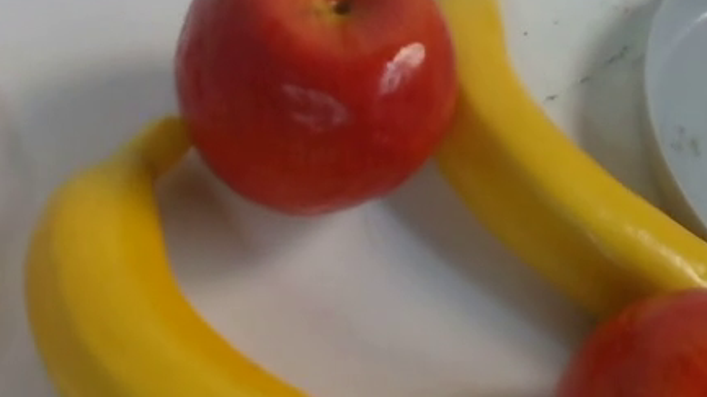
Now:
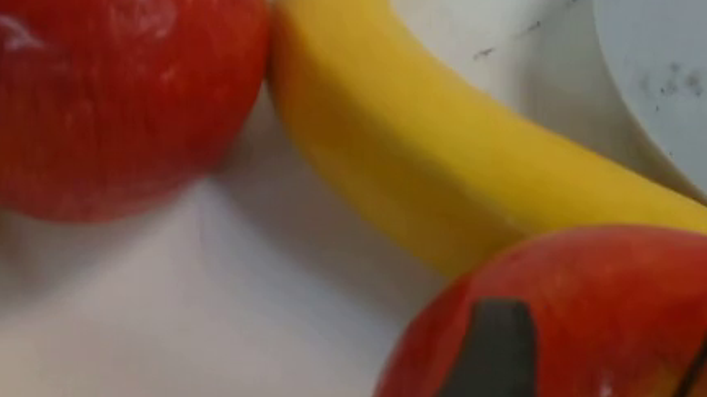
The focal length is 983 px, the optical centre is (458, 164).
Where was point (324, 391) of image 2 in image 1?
[466, 349]
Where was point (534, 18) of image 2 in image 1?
[584, 72]
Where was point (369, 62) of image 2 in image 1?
[520, 128]
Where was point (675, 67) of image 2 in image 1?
[681, 130]
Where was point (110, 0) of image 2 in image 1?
[395, 89]
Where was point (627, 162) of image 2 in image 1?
[651, 199]
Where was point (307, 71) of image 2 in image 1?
[475, 126]
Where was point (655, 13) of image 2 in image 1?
[670, 84]
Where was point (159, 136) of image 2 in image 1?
[393, 174]
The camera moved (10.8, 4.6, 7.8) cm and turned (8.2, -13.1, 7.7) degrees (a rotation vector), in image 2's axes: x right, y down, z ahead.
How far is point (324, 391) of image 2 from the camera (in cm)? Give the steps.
Same point in image 1: (466, 349)
Lens distortion: small
Corrected for the turn = (466, 349) rotated by (-8.2, 13.1, -7.7) degrees = (737, 490)
Parallax in x = 737 − 324 = 413 px
Pixels from centre = 737 − 458 = 279 px
Depth = (focal length × move right − pixels from centre × move ahead) ÷ parallax = (983 × 10.8 − 279 × 7.8) ÷ 413 = (10616.4 − 2176.2) ÷ 413 = 8440.2 ÷ 413 = 20.4 cm
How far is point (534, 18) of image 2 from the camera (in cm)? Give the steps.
Same point in image 1: (584, 72)
Lens distortion: small
Corrected for the turn = (584, 72) rotated by (-8.2, 13.1, -7.7) degrees = (817, 179)
Parallax in x = 817 − 534 = 283 px
Pixels from centre = 817 − 458 = 359 px
Depth = (focal length × move right − pixels from centre × move ahead) ÷ parallax = (983 × 10.8 − 359 × 7.8) ÷ 283 = (10616.4 − 2800.2) ÷ 283 = 7816.2 ÷ 283 = 27.6 cm
